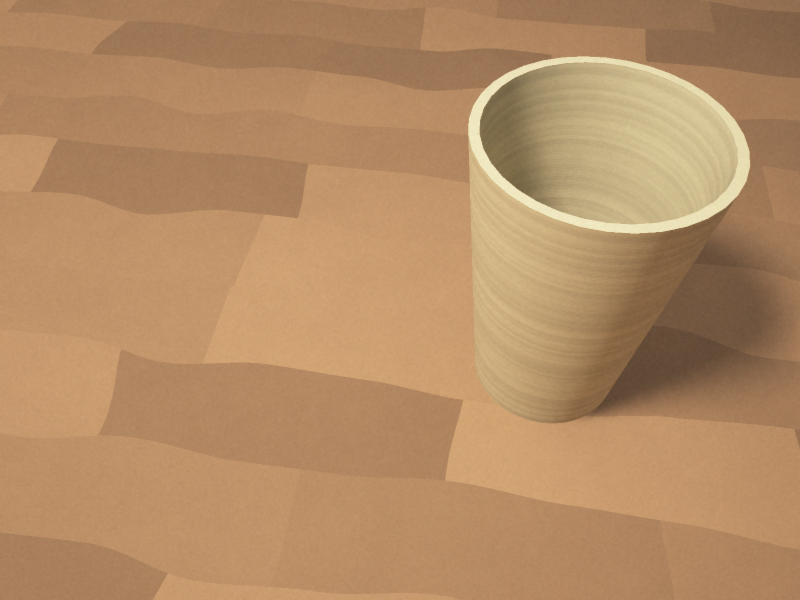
Operator: how far away is the cup @ (571,269) from the camera in this shot
Give it in m. A rough figure will do. Number only.
Robot: 0.19
Operator: Work out how far pixel (676,121) is from the camera's viewpoint. Give it in m. A rough figure will do. Number only.
Robot: 0.22
Operator: Along the viewing direction, how far away is pixel (336,154)? Give it in m. A rough figure will do. Number only.
Robot: 0.36
Operator: Depth to pixel (698,102), please. Give it in m. A rough figure will do. Number only.
Robot: 0.21
Operator: Which of pixel (475,280) and pixel (96,65) is the camera farther from?
Robot: pixel (96,65)
